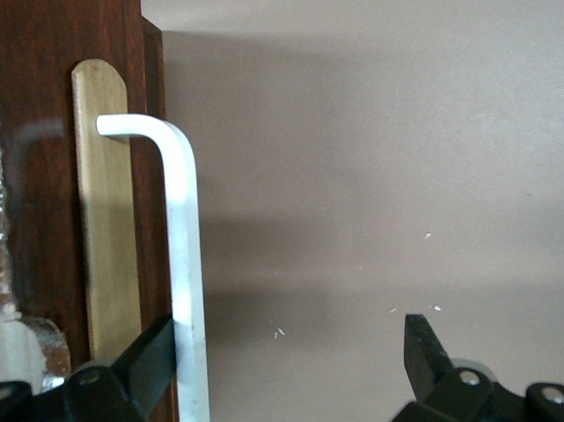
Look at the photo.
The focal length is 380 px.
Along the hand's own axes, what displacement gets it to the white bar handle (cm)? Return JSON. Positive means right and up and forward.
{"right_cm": -4, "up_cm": 8, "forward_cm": -3}
